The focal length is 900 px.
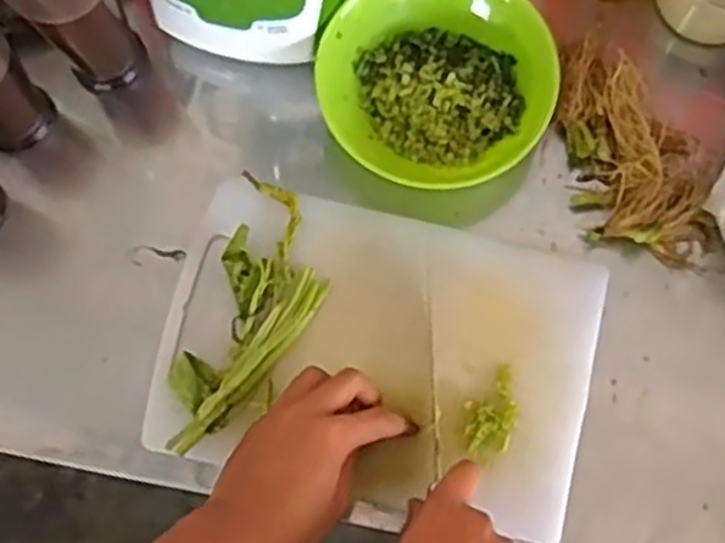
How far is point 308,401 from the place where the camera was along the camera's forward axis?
58.4cm

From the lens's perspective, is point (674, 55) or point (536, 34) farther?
point (674, 55)

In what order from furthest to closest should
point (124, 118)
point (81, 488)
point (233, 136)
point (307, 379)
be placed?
point (81, 488) → point (233, 136) → point (124, 118) → point (307, 379)

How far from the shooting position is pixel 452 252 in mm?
667

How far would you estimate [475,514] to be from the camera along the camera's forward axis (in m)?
0.547

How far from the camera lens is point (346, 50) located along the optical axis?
66.9 centimetres

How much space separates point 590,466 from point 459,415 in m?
0.101

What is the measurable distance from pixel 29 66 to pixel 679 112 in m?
0.535

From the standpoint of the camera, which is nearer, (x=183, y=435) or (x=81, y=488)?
(x=183, y=435)

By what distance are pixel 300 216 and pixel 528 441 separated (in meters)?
0.233

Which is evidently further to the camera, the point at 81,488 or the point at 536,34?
the point at 81,488

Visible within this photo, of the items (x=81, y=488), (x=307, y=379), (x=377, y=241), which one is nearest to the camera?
(x=307, y=379)

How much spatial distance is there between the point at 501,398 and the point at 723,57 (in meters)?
0.353

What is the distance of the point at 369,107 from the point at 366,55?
4.0 cm

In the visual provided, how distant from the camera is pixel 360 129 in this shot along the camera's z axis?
670 millimetres

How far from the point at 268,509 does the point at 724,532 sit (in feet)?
1.060

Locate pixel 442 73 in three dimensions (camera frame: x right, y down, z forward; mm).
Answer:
(59, -146, 659)

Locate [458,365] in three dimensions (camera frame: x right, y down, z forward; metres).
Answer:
(0.069, 0.068, 0.643)

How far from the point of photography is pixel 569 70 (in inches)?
26.45

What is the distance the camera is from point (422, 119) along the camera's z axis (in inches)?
26.05

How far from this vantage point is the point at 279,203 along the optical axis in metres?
0.674

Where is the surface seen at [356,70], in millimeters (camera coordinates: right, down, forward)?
(-5, -152, 678)

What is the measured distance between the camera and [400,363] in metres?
0.650
